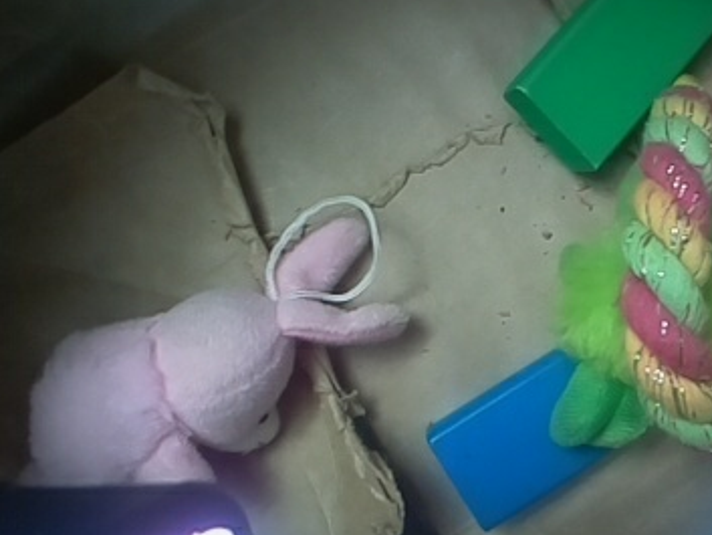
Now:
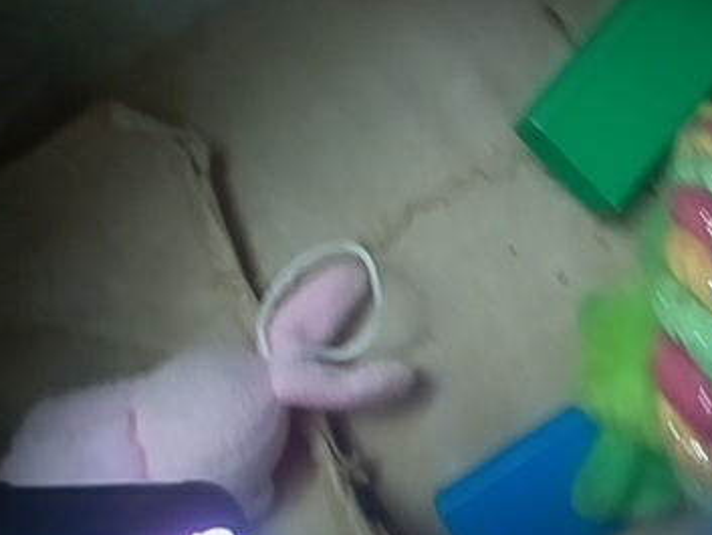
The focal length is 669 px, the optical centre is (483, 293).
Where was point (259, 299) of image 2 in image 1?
[268, 249]
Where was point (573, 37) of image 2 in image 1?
[560, 12]
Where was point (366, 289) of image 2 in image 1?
[365, 240]
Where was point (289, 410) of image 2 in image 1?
[294, 343]
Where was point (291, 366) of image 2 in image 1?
[296, 304]
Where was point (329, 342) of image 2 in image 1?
[331, 286]
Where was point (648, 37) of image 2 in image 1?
[627, 11]
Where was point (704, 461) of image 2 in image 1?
[668, 389]
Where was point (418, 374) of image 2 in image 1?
[412, 318]
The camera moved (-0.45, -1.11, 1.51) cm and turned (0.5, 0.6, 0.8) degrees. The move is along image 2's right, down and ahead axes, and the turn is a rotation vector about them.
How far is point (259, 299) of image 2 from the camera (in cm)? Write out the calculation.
Same point in image 1: (268, 249)
Lens distortion: small
Corrected for the turn = (268, 249) rotated by (-0.5, -0.6, -0.8) degrees = (260, 258)
Disparity in y = 258 - 299 = -41 px
Pixels from centre = 258 - 293 = -35 px
Depth = (focal length · move down - pixels from centre · move ahead) / disparity = (669 · (-1.11) - (-35) · 1.51) / (-41) = (-742.59 - (-52.85)) / (-41) = -689.74 / (-41) = 16.8 cm
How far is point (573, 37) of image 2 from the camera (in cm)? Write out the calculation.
Same point in image 1: (560, 12)
Lens distortion: small
Corrected for the turn = (560, 12) rotated by (-0.5, -0.6, -0.8) degrees = (549, 18)
Disparity in x = 549 - 573 = -24 px
Pixels from centre = 549 - 483 = 66 px
Depth = (focal length · move right - pixels from centre · move ahead) / disparity = (669 · (-0.45) - 66 · 1.51) / (-24) = (-301.05 - 99.66) / (-24) = -400.71 / (-24) = 16.7 cm
